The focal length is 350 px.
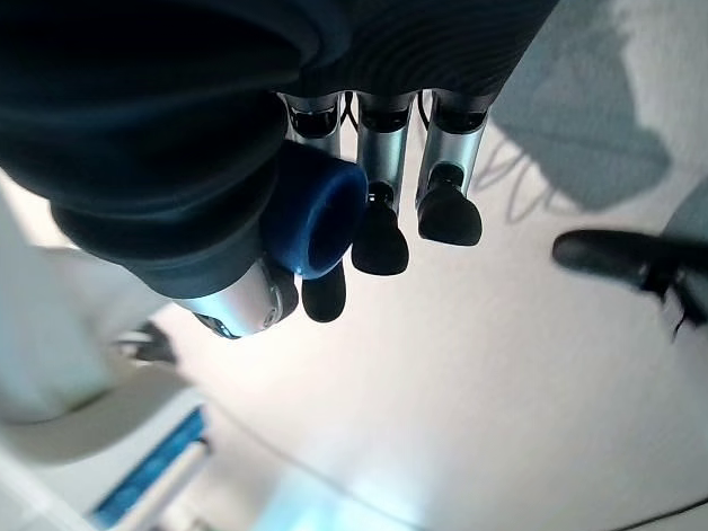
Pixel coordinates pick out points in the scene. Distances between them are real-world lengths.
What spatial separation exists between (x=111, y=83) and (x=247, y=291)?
0.174 feet

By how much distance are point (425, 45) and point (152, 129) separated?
0.062m

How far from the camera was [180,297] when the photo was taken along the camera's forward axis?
3.19 inches

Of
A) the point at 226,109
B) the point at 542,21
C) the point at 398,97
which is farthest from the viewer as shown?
the point at 398,97

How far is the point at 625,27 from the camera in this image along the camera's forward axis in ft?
0.559

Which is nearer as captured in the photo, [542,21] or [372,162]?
[542,21]

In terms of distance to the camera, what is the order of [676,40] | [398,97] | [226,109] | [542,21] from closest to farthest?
[226,109] < [542,21] < [398,97] < [676,40]

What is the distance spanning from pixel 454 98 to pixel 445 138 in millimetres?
22

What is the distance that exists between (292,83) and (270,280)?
1.83 inches

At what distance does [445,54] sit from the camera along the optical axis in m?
0.085

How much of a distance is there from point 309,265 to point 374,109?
0.064 metres

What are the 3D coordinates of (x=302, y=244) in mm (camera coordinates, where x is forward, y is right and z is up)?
(84, -12, 5)

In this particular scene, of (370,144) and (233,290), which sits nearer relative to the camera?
(233,290)

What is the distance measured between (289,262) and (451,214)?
0.066 metres

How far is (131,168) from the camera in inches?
1.90

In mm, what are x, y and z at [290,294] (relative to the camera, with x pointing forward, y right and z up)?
(101, -18, -8)

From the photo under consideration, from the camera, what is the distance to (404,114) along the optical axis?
0.132 metres

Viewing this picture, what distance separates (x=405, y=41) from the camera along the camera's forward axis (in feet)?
0.262

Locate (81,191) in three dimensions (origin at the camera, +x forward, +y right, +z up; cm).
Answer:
(5.0, -3.9, 1.1)

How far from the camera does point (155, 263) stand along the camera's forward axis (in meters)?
0.066

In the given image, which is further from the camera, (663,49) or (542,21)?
(663,49)

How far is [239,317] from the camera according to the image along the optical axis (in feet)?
0.301

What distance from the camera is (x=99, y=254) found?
67mm
